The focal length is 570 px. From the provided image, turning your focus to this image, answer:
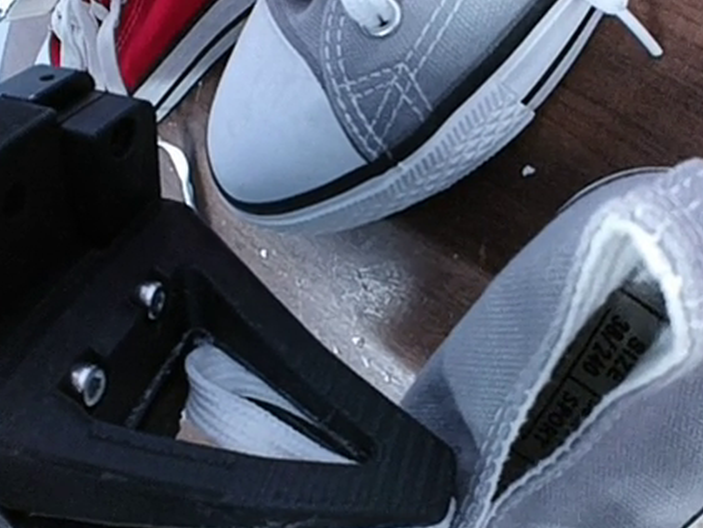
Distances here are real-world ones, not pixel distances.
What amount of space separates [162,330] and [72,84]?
50 millimetres

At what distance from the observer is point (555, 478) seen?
8.9 cm

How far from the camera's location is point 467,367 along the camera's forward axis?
93 mm

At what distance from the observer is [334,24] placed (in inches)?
4.72

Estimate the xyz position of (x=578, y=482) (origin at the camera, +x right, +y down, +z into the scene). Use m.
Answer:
(0.039, 0.038, 0.088)

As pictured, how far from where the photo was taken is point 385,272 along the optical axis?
17.3cm

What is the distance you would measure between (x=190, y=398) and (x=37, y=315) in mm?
35

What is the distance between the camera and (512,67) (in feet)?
0.38

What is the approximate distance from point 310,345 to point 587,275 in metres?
0.05

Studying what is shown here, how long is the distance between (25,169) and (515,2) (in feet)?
0.31

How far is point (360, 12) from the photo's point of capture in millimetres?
111

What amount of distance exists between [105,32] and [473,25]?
0.585 ft

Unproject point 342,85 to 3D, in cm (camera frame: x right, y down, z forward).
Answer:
(-0.2, -4.0, 12.2)

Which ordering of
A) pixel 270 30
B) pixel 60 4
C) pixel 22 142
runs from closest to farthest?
pixel 22 142, pixel 270 30, pixel 60 4

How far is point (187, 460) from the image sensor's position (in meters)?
0.08

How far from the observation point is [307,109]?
0.13m

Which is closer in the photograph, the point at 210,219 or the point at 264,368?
the point at 264,368

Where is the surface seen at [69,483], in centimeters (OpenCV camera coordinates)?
(-4.3, 3.2, 7.3)

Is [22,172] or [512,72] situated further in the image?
[512,72]

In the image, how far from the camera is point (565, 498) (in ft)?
0.30

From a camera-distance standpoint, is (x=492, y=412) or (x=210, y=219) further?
(x=210, y=219)

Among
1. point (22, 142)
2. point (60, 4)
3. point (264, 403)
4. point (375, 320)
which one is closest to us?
point (22, 142)

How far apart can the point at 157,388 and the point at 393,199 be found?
7.3 cm
